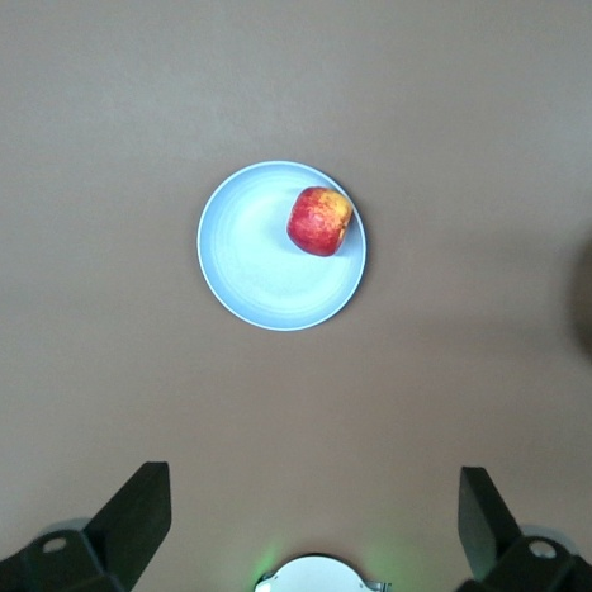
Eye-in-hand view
The apple @ column 321, row 209 lies at a distance from the light blue plate @ column 282, row 288 of about 134 mm.
The apple @ column 321, row 209 is roughly 60 mm across.
Of the light blue plate @ column 282, row 288 and the apple @ column 321, row 209, the lower depth value goes to the apple.
